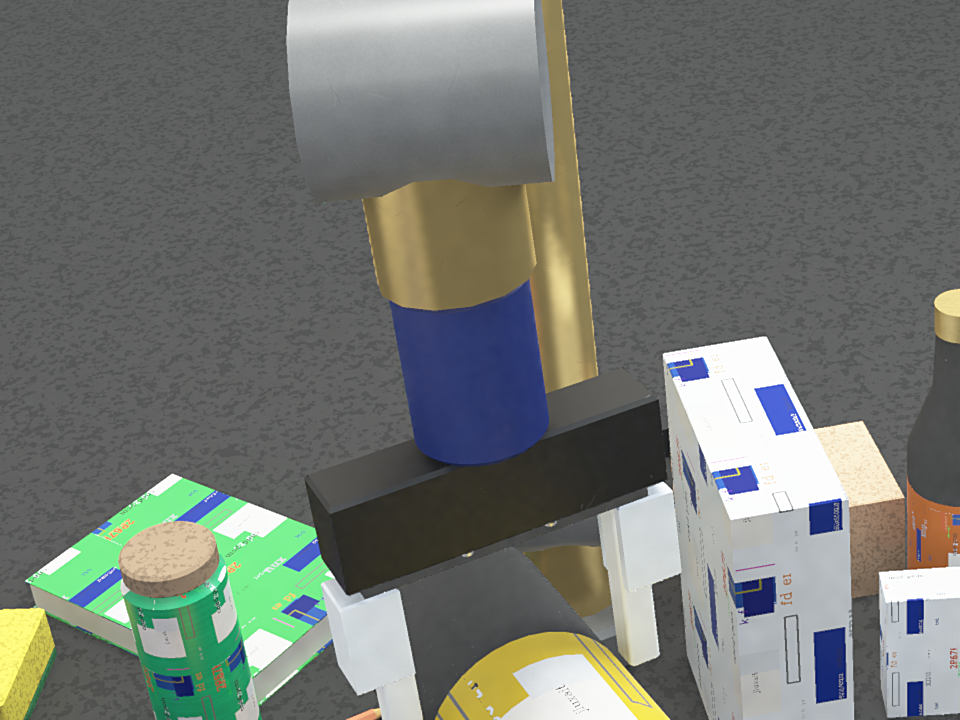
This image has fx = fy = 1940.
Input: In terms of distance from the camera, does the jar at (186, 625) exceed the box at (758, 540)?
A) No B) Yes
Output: B
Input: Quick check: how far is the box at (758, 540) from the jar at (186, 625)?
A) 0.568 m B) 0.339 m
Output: B
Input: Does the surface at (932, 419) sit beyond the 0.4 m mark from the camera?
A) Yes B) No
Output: A
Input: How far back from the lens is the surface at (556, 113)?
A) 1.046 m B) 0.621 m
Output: A
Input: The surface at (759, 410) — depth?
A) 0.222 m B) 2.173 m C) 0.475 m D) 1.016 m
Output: D
